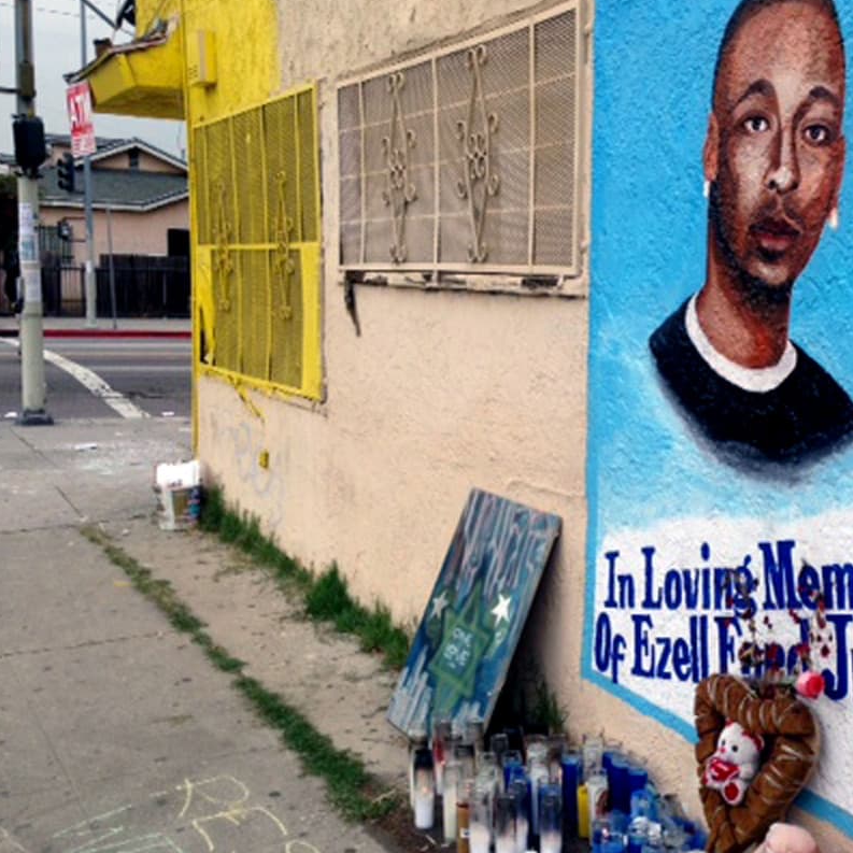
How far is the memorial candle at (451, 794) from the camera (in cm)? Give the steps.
Edges: (451, 754), (447, 844)
Actual span ≈ 31.7 cm
Apparent span = √((451 - 447)² + (844 - 754)²) = 90 px
Focal length ≈ 1120 px
Distance = focal length · actual span / apparent span = 1120 · 31.7 / 90 = 394.5 cm
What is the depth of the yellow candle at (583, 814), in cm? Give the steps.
Edges: (583, 784), (584, 839)
Actual span ≈ 19.6 cm
Apparent span = √((584 - 583)² + (839 - 784)²) = 55 px
Distance = focal length · actual span / apparent span = 1120 · 19.6 / 55 = 399.1 cm
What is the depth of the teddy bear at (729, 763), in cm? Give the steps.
Edges: (757, 737), (724, 801)
Actual span ≈ 20.8 cm
Apparent span = √((757 - 724)² + (801 - 737)²) = 72 px
Distance = focal length · actual span / apparent span = 1120 · 20.8 / 72 = 323.6 cm
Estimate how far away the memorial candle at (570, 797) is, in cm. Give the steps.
Edges: (571, 749), (571, 835)
Actual span ≈ 30.7 cm
Apparent span = 835 - 749 = 86 px
Distance = focal length · actual span / apparent span = 1120 · 30.7 / 86 = 399.8 cm
